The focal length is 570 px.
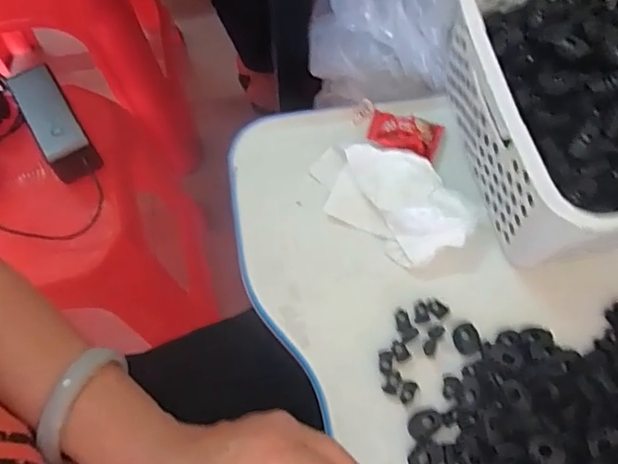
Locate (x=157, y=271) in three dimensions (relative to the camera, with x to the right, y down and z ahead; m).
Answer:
(-0.194, 0.051, 0.726)

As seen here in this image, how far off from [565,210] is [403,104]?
0.651 ft

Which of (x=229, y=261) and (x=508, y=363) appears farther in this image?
(x=229, y=261)

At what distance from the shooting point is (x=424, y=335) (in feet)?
1.243

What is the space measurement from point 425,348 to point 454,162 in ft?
0.512

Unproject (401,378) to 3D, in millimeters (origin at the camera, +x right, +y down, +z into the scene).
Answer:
(60, 95, 368)

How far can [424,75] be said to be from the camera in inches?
18.72

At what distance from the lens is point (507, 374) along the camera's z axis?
0.357m

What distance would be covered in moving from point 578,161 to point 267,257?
211 millimetres

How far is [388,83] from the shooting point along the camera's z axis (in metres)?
0.495

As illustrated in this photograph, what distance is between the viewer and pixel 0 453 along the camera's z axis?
0.263 meters

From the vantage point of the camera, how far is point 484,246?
0.408 metres

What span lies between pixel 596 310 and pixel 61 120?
542 millimetres

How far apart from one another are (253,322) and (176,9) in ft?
3.296

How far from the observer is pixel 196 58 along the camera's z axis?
1354 mm

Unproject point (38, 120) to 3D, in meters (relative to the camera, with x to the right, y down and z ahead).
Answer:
(-0.289, -0.119, 0.605)

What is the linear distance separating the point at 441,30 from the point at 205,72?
39.04 inches

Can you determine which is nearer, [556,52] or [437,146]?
[556,52]

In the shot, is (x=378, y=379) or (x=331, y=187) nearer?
(x=378, y=379)

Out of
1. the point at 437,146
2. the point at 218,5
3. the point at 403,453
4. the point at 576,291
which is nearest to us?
the point at 403,453

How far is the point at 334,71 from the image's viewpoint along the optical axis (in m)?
0.499

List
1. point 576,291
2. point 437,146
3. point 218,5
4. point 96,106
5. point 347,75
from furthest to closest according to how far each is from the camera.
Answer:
point 218,5
point 96,106
point 347,75
point 437,146
point 576,291

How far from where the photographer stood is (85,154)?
1.995ft
